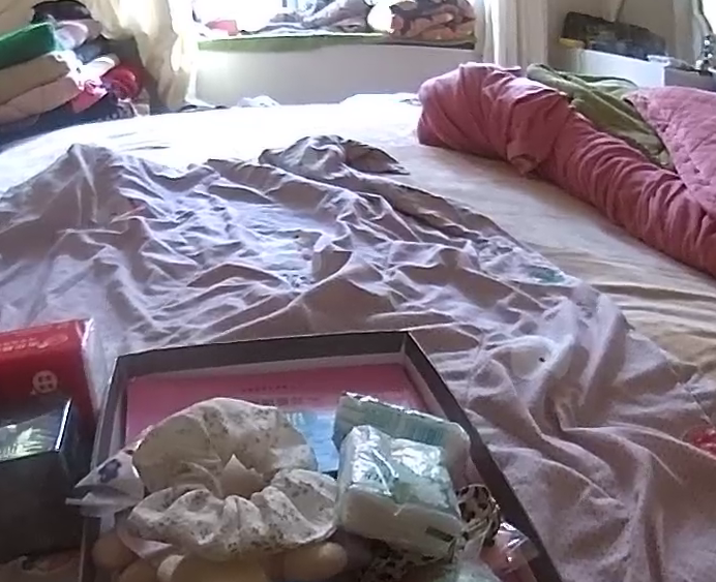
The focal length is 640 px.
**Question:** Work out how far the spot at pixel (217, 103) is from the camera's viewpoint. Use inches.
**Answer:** 117.4 in or so.

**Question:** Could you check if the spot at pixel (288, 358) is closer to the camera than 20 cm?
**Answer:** no

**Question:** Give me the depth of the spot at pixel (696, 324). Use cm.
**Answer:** Looks like 64.4 cm.

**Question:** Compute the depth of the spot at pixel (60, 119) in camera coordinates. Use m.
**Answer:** 1.843 m from the camera.

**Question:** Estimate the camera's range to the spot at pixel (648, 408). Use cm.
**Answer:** That's 46.3 cm.

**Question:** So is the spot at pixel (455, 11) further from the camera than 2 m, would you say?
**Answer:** yes

